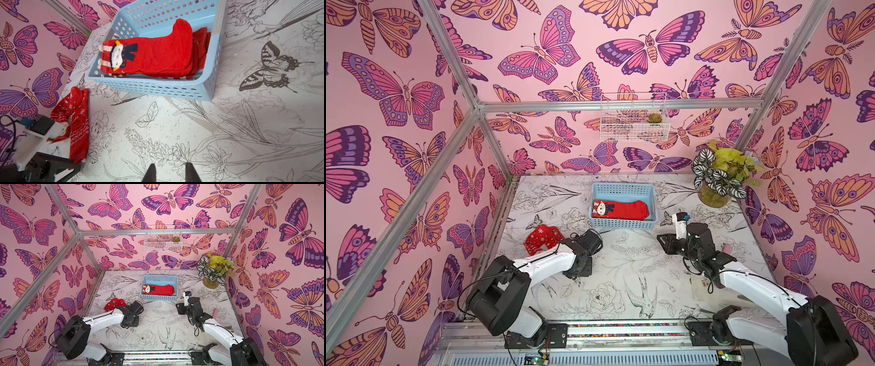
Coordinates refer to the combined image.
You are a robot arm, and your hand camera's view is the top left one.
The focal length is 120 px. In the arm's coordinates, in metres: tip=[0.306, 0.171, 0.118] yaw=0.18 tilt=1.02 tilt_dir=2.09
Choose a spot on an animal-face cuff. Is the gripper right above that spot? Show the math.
Animal-face cuff: pixel (117, 56)
Where the gripper would land: (205, 169)
Gap right in the picture ≈ -0.173 m
Gap up in the picture ≈ 0.229 m
Picture right, in the arm's axes = (cos(yaw), sin(yaw)) = (cos(0.18), sin(0.18)) = (0.984, 0.179)
Picture up, in the arm's axes = (-sin(yaw), cos(yaw)) = (-0.179, 0.984)
Move = gap right × picture right + gap up × picture up = -0.173 × (0.984, 0.179) + 0.229 × (-0.179, 0.984) = (-0.211, 0.194) m
Goal = tip + move = (0.306, 0.171) + (-0.211, 0.194) = (0.095, 0.365) m
Distance to move = √((-0.211)² + 0.194²) = 0.287 m
Lined up (within 0.02 m)? 0.287 ≥ 0.02, so no
